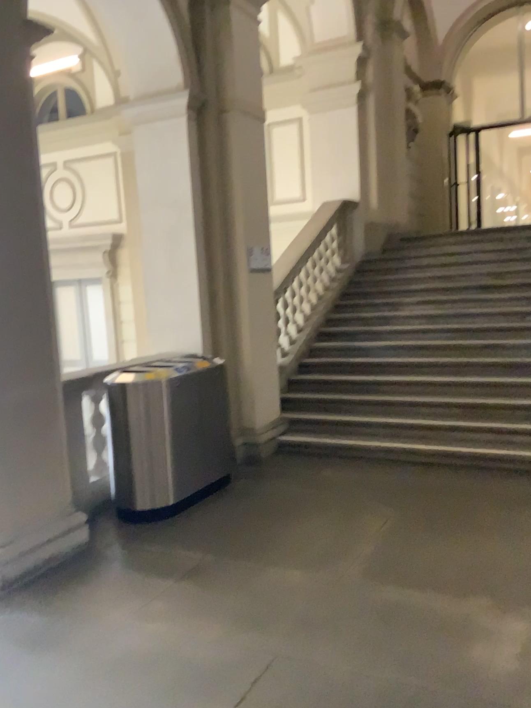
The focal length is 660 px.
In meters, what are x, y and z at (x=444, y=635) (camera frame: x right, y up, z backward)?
(0.78, -1.22, -2.86)

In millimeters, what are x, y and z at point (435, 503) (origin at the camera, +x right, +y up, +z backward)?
(1151, -1009, -4474)

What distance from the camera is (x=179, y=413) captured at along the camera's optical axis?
4648 millimetres

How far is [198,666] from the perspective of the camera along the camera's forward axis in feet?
8.97

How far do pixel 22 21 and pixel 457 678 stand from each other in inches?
161

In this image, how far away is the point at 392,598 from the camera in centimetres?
323

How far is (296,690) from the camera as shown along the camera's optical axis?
8.23ft

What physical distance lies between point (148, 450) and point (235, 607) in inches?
58.2

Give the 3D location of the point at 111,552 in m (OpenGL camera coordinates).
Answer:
(-0.93, -1.20, -3.97)

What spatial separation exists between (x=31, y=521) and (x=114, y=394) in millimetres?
965

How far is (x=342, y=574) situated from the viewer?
11.6 feet

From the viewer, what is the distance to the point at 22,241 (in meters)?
3.80

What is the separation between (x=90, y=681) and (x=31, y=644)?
0.46 metres

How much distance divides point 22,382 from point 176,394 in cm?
114

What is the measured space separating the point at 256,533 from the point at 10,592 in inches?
57.6

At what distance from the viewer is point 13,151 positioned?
373 centimetres

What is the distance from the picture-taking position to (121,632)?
3055mm

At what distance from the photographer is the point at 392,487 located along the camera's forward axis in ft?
15.8
